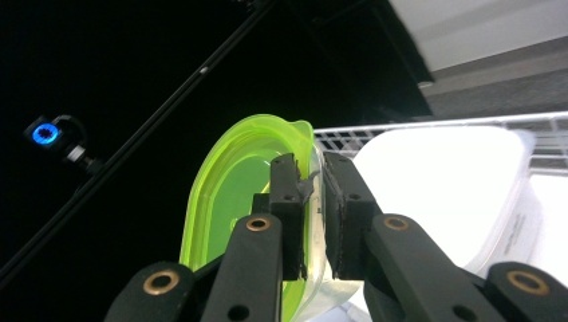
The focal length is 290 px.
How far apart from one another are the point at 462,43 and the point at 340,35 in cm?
76.7

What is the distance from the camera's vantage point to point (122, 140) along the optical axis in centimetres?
103.9

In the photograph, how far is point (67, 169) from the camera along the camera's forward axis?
0.956 metres

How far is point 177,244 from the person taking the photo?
45.18 inches

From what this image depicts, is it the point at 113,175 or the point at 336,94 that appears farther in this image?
the point at 336,94

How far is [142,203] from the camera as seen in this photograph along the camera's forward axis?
107.1cm

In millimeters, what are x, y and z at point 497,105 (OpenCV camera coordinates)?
(1034, -267, 1395)

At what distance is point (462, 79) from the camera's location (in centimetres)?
167.4

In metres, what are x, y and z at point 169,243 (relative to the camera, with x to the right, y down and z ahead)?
(-0.444, 0.322, 1.130)

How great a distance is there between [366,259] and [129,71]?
117.4 centimetres

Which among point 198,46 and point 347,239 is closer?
point 347,239

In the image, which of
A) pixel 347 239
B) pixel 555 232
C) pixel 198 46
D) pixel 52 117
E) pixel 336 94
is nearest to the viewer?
pixel 347 239

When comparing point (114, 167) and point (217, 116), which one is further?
point (217, 116)

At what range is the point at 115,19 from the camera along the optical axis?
1006 mm

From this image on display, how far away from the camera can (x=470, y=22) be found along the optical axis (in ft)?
4.917

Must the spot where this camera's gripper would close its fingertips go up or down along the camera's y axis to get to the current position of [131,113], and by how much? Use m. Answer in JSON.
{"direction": "up", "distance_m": 0.178}

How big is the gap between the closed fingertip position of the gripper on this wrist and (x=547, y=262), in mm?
170

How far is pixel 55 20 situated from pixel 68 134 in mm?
360

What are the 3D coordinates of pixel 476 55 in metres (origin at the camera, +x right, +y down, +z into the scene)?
(1.078, -0.587, 1.616)

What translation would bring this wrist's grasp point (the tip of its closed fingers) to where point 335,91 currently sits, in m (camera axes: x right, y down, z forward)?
(0.265, -0.368, 1.420)

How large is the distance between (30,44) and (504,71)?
2025 millimetres

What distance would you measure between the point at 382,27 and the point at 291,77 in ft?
1.469

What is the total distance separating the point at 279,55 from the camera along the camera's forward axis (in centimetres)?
134.1

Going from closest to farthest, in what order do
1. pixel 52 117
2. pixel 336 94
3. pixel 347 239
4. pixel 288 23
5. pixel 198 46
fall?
pixel 347 239, pixel 52 117, pixel 198 46, pixel 288 23, pixel 336 94

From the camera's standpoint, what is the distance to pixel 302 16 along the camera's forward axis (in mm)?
1305

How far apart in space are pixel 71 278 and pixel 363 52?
4.853 feet

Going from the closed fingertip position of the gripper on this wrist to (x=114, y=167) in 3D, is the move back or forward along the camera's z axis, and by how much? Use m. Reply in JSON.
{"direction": "forward", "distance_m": 0.888}
